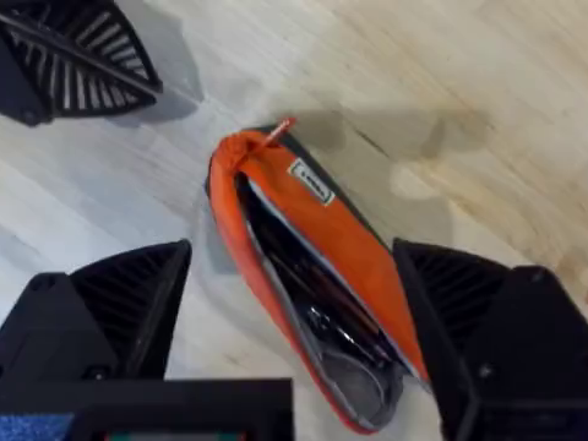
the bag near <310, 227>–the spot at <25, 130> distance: 0.239 meters.
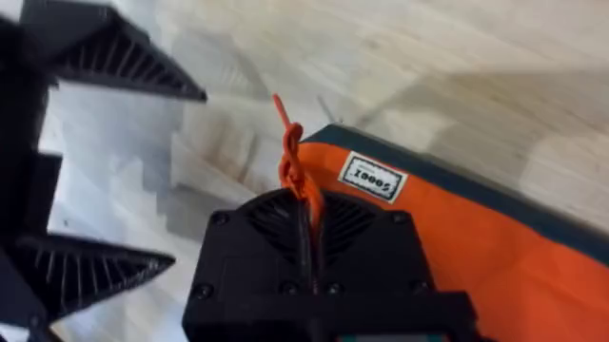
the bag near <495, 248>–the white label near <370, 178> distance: 0.085 meters.
